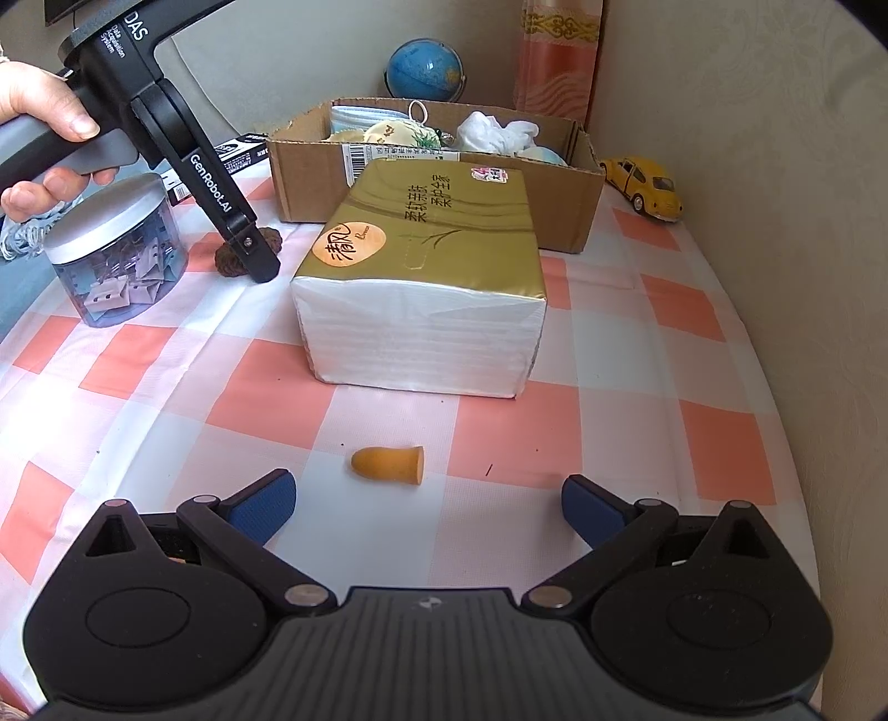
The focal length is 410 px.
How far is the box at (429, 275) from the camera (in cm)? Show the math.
Physical span ≈ 9.2 cm
Opposite edges: (300, 265), (544, 284)
Apparent span = √((544 - 300)² + (284 - 265)²) = 245 px
Distance = focal length · physical span / apparent span = 410 · 9.2 / 245 = 15.4 cm
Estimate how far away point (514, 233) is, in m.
0.17
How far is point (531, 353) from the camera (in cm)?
16.1
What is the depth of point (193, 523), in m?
0.07
